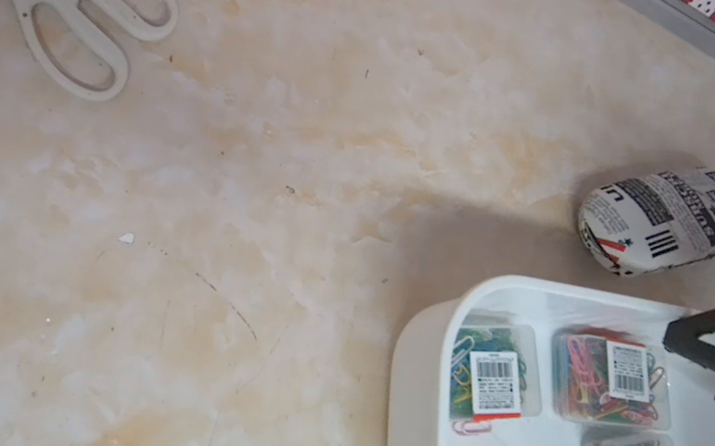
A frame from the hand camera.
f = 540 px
Depth check: which is nearer the camera, point 98,371 or point 340,350?
point 98,371
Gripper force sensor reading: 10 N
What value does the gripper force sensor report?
The gripper force sensor reports a value of 10 N.
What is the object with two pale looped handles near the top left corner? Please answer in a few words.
A pair of scissors
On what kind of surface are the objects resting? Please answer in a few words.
A beige, marble-patterned surface
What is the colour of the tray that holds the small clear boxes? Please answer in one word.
White
What depth does the camera see point 8,118 at? Use centimeters. A rough figure will do.
25
How far is the black-and-white printed pouch near 665,222 from me, looking through this camera? Use centimeters. A rough figure will do.
42
I want the one farther from the camera, point 508,385 or point 567,31.
point 567,31
